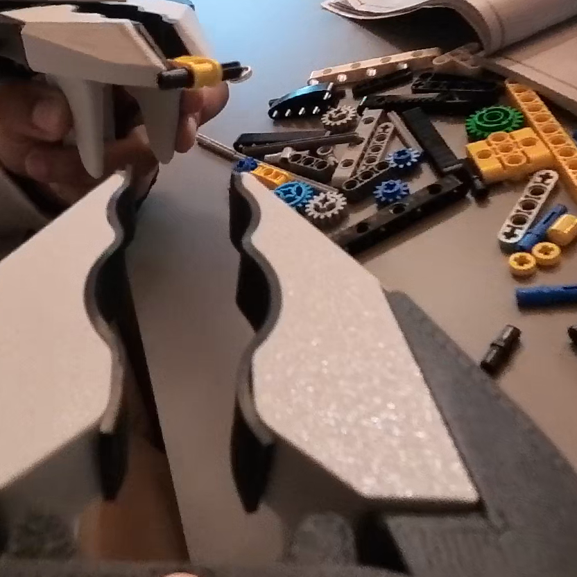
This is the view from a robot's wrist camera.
deeper of point (41, 372) and point (467, 5): Point (467, 5)
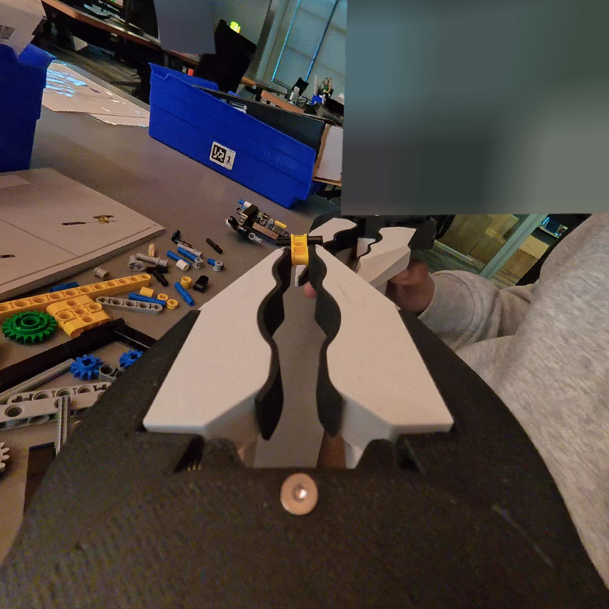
deeper of point (73, 370) and point (324, 194): Point (324, 194)
